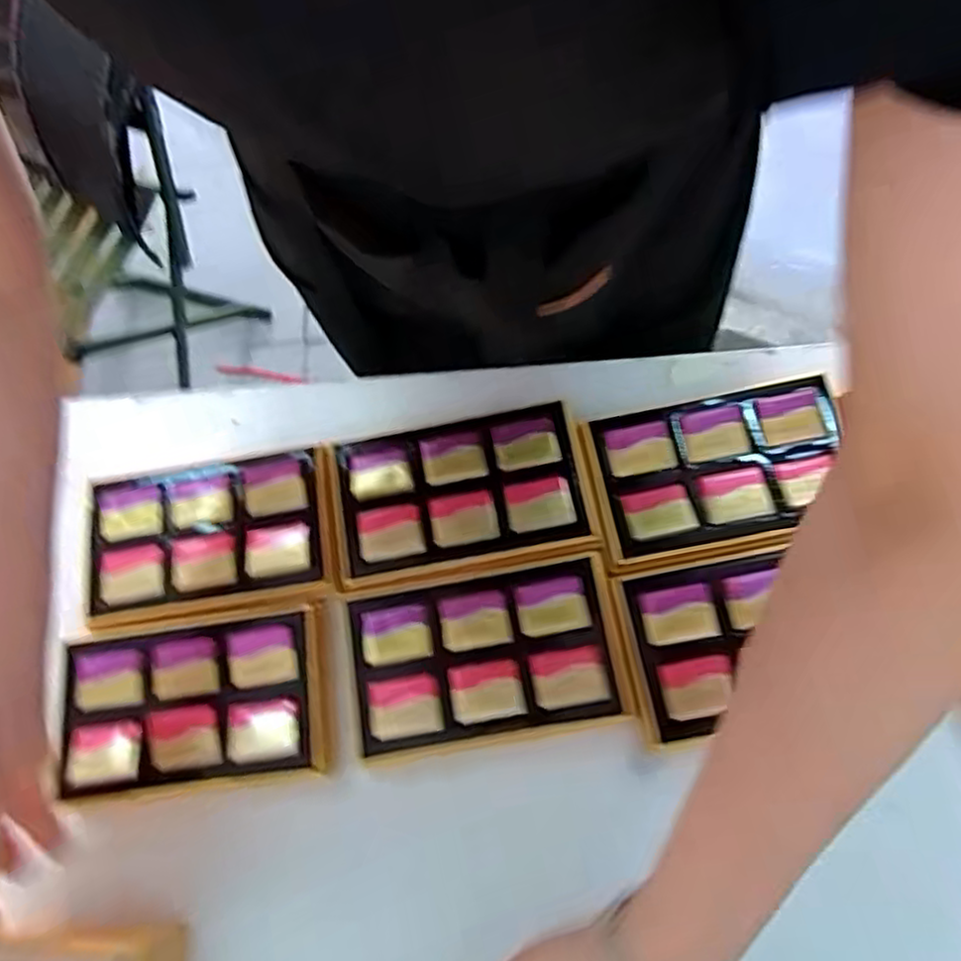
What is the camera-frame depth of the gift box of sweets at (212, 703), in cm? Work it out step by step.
Edges: (62, 720), (325, 686)
Actual size parallel to the image plane ≈ 16.5 cm
Apparent size = sqrt((325 - 62)^2 + (720 - 686)^2) = 265 px
Focal length ≈ 700 px
Distance = focal length * actual size / apparent size = 700 * 16.5 / 265 = 43.6 cm
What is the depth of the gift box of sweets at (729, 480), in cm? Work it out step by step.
Edges: (594, 481), (840, 430)
Actual size parallel to the image plane ≈ 16.0 cm
Apparent size = sqrt((840 - 594)^2 + (481 - 430)^2) = 251 px
Distance = focal length * actual size / apparent size = 700 * 16.0 / 251 = 44.6 cm
